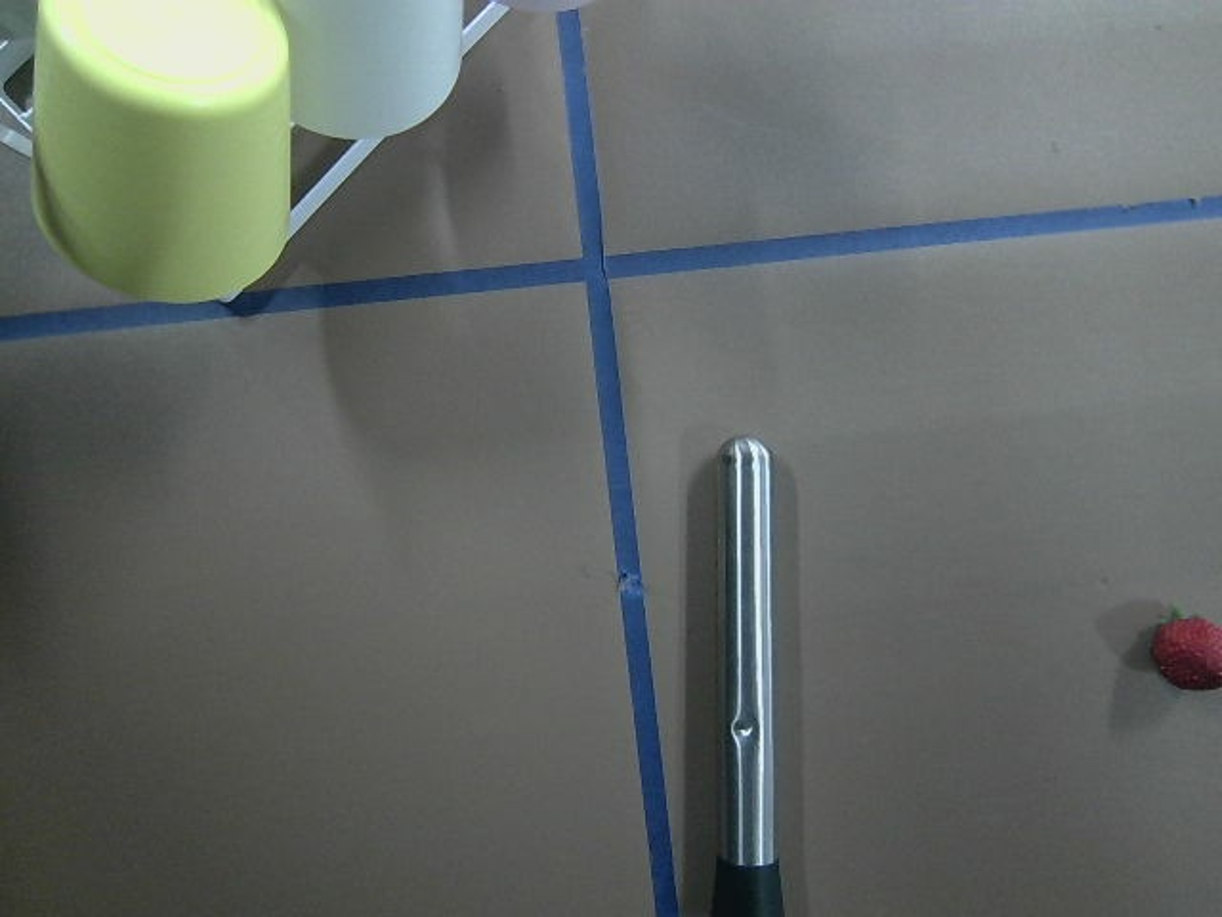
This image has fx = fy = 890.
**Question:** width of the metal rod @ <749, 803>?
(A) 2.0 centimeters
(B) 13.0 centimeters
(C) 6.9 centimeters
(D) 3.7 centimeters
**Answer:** A

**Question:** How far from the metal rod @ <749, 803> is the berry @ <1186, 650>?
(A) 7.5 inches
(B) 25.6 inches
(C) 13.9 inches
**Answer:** A

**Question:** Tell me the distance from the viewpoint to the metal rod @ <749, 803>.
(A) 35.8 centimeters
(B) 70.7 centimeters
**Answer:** A

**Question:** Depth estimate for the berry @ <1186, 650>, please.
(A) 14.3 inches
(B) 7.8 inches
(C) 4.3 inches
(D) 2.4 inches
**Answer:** A

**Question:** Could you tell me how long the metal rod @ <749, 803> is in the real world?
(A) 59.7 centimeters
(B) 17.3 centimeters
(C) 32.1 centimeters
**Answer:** B

